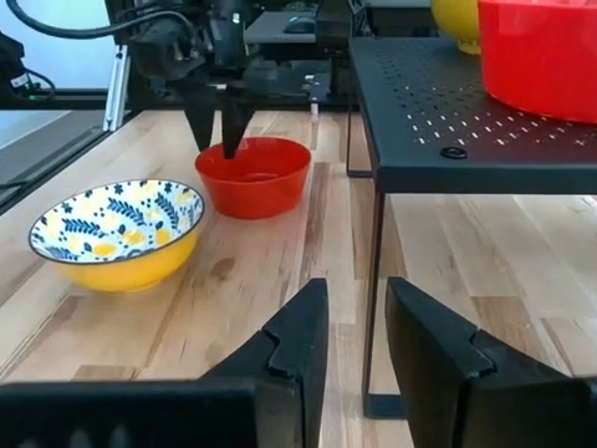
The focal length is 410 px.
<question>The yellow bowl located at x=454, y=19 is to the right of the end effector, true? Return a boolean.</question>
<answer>True</answer>
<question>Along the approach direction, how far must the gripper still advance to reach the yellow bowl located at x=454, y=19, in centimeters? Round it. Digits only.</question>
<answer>27</answer>
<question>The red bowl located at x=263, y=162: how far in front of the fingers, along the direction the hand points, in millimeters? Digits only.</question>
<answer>365</answer>
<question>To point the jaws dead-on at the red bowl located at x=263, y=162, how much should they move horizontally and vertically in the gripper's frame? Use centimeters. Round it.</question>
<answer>left by 8 and down by 4</answer>
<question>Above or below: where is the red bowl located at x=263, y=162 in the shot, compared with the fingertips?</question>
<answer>Above</answer>
